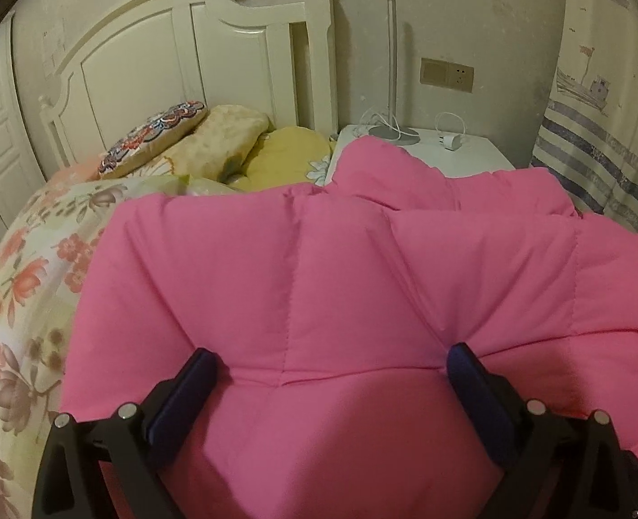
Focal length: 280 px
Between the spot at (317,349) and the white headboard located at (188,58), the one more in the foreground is the spot at (317,349).
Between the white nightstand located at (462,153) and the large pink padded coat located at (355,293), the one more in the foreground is the large pink padded coat.
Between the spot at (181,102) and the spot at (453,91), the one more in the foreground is the spot at (453,91).
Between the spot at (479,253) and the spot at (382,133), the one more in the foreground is the spot at (479,253).
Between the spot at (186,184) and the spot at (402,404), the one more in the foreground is the spot at (402,404).
